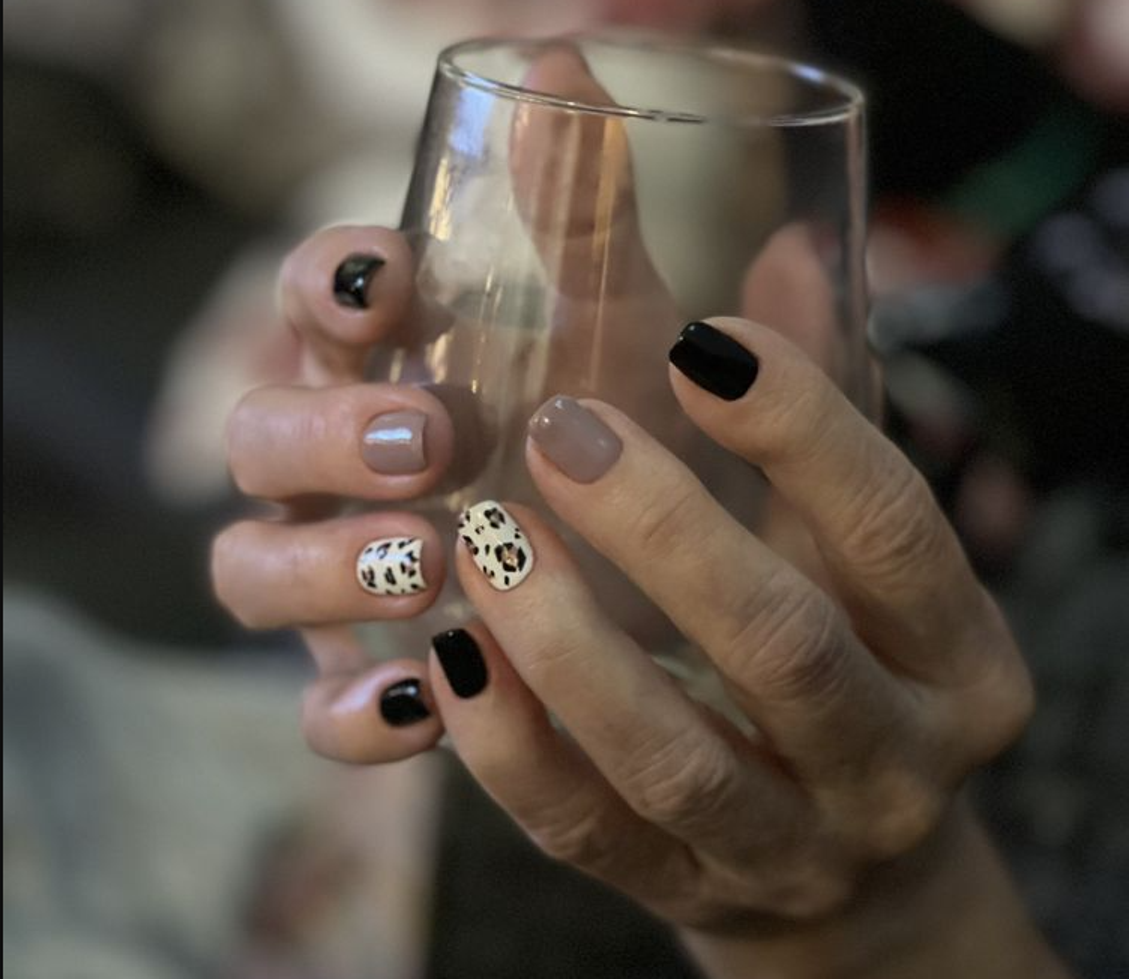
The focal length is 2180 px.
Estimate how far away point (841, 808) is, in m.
0.385
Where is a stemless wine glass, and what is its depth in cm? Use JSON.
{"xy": [623, 257], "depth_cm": 35.3}
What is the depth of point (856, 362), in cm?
38.5
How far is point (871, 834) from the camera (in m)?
0.390
